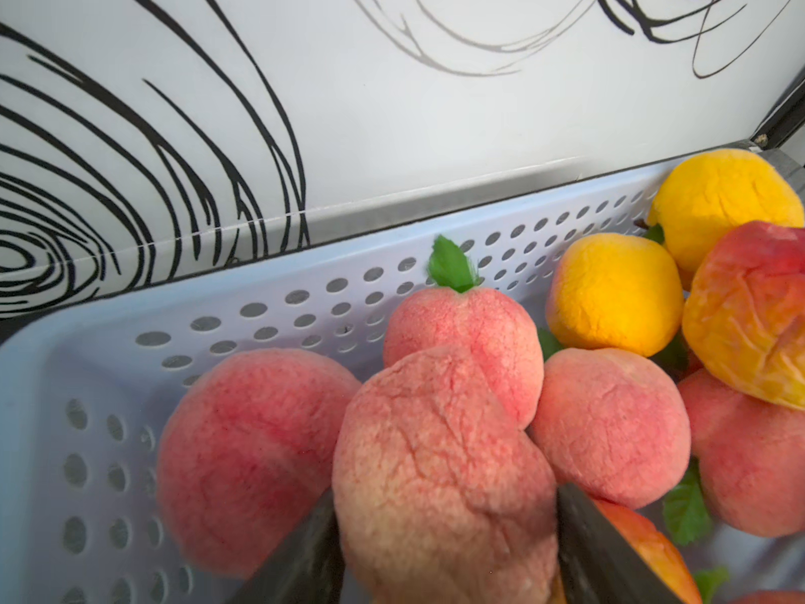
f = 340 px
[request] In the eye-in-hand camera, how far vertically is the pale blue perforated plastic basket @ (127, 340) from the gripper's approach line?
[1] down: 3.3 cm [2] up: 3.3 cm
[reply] 2
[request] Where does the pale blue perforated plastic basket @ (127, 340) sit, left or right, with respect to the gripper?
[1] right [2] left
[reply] 2
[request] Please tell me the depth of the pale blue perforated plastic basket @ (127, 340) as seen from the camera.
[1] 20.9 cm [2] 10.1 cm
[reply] 2
